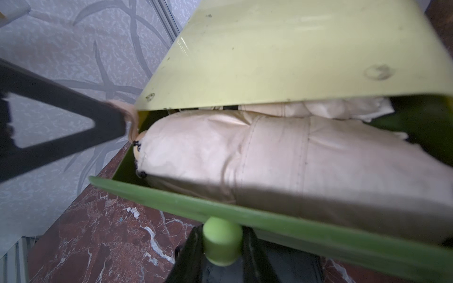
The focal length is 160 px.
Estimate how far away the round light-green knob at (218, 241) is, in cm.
8.2
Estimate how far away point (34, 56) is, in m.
0.371
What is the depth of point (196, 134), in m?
0.099
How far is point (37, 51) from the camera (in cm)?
37.2
